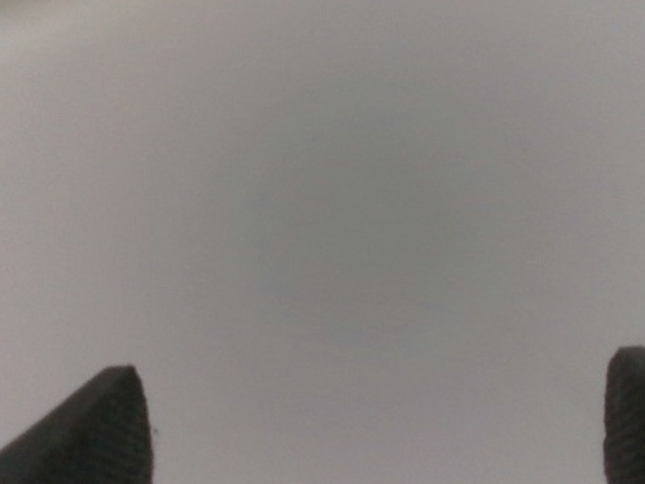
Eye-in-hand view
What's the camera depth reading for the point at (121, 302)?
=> Maybe 10.3 inches.
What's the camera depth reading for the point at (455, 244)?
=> Maybe 10.4 inches.
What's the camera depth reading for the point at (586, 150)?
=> Maybe 10.4 inches.
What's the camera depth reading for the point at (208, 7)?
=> Maybe 10.4 inches.
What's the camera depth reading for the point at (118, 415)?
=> Maybe 4.2 inches.
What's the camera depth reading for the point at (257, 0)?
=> Maybe 10.5 inches.
